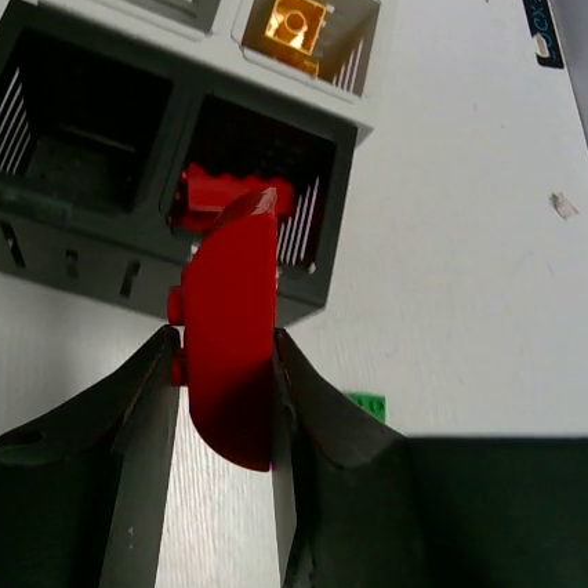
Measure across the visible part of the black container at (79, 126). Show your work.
Actual span ≈ 15.2 cm
Opposite edges: (105, 300), (188, 59)
Span in the image = √((188 - 105)² + (300 - 59)²) = 255 px
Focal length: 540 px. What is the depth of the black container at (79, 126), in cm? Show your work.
Distance = focal length · actual span / span in the image = 540 · 15.2 / 255 = 32.2 cm
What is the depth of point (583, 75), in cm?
54.6
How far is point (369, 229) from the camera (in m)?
0.438
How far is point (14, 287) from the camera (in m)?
0.349
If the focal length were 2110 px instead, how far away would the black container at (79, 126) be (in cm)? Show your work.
Distance = focal length · actual span / span in the image = 2110 · 15.2 / 255 = 125.8 cm
